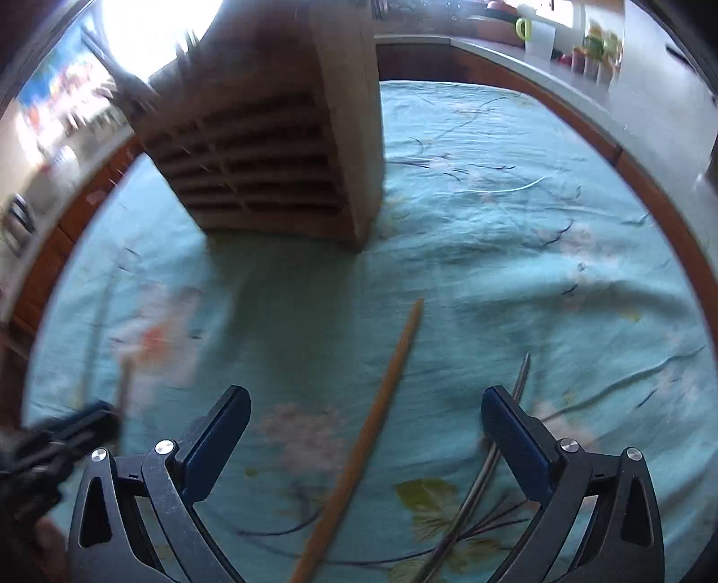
Prompt: Could you figure out which of the surface at [261, 162] and the surface at [339, 544] is farther away?
A: the surface at [339, 544] B: the surface at [261, 162]
Response: B: the surface at [261, 162]

Prompt: What's the distance to the surface at [405, 464] from the camera position?
A: 2 in B: 4 in
Response: B: 4 in

Prompt: Camera distance of the surface at [276, 417]?
A: 4 in B: 3 in
Response: A: 4 in

Prompt: Could you tell me how far apart the holder near [278, 162] and the surface at [276, 417] really are?
A: 2 in B: 5 in
Response: B: 5 in

